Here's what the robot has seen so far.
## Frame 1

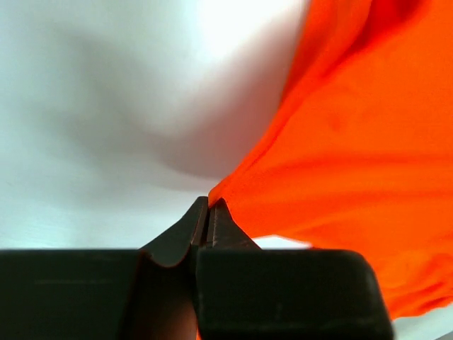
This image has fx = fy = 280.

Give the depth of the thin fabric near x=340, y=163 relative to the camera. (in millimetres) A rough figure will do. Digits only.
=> 204
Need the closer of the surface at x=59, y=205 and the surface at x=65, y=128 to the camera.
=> surface at x=65, y=128
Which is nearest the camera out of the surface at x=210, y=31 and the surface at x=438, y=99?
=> surface at x=210, y=31
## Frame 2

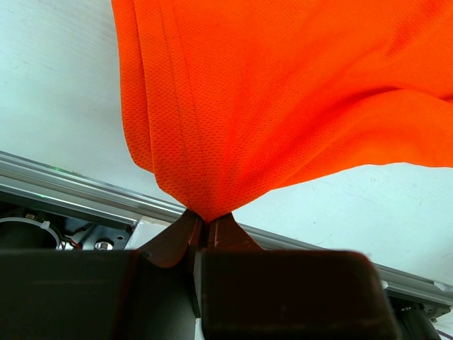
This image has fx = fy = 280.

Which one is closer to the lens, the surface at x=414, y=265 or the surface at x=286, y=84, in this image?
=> surface at x=286, y=84
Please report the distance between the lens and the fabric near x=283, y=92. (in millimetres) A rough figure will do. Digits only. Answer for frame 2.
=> 188
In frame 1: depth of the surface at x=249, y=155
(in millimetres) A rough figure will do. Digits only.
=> 194
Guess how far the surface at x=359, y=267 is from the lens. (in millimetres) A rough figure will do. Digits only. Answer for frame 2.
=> 33
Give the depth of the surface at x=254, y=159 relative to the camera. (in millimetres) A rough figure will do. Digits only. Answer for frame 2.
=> 165
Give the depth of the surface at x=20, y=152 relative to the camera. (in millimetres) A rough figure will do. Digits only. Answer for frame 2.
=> 239
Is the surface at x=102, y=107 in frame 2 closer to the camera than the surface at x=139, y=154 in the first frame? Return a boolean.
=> false
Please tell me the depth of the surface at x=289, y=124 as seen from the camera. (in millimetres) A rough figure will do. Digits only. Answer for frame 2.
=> 187
